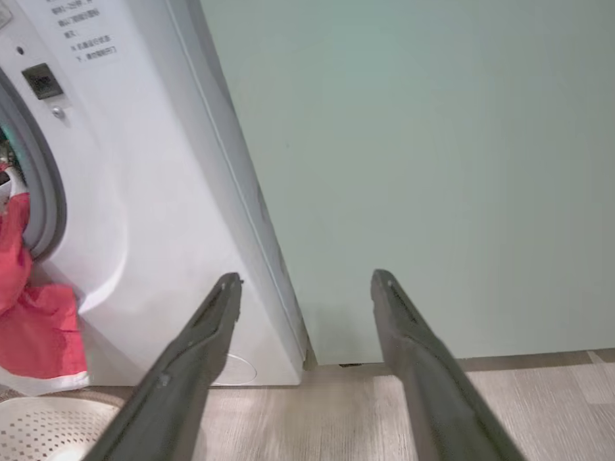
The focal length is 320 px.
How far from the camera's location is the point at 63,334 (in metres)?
0.38

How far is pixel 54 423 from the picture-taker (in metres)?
0.46

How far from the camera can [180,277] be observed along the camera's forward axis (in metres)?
0.33

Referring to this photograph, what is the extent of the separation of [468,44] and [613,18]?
8.2 cm

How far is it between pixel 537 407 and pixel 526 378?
42 millimetres

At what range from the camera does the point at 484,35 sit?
0.610ft

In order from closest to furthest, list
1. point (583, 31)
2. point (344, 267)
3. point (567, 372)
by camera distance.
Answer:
1. point (583, 31)
2. point (344, 267)
3. point (567, 372)

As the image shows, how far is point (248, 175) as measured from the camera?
0.910 ft

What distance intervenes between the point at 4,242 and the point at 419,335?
1.399ft

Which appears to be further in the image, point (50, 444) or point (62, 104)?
point (50, 444)

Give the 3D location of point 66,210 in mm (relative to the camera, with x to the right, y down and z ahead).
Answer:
(-239, -20, 310)

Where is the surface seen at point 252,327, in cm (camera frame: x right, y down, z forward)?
(-6.7, 11.9, 38.9)

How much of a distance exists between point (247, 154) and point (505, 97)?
18.8 cm

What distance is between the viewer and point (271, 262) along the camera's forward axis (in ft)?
1.13

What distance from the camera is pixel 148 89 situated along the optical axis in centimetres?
20.8

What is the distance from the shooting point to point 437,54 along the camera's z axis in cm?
19.3

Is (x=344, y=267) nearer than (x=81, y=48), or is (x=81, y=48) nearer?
(x=81, y=48)

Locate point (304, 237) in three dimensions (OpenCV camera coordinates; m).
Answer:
(-0.003, 0.008, 0.295)

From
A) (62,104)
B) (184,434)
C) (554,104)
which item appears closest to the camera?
(184,434)

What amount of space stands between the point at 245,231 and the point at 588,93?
0.28 m

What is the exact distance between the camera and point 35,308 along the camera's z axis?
367mm

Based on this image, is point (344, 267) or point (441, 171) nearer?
point (441, 171)

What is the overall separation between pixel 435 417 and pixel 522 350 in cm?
44.1
